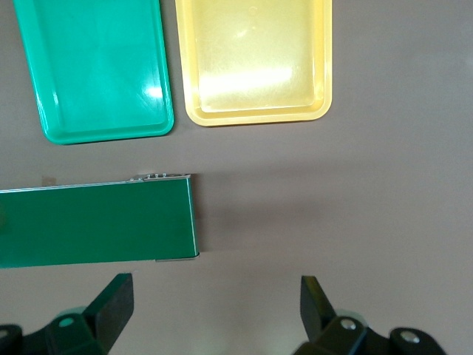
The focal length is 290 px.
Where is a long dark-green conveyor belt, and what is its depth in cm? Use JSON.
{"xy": [96, 221], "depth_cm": 52.3}
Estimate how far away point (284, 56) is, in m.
0.525
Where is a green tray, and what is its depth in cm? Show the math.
Pixel: (96, 66)
Edges: (30, 75), (165, 57)
Span in pixels = √((165 - 30)² + (75 - 57)²) = 136 px
True span ≈ 25.2 cm
Distance from the camera = focal length · true span / span in pixels = 290 · 25.2 / 136 = 53.7 cm
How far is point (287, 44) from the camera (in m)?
0.520
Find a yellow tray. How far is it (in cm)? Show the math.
Pixel: (256, 58)
Edges: (181, 63), (332, 61)
Span in pixels = √((332 - 181)² + (63 - 61)²) = 151 px
True span ≈ 26.8 cm
Distance from the camera = focal length · true span / span in pixels = 290 · 26.8 / 151 = 51.5 cm
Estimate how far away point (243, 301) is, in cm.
62.6
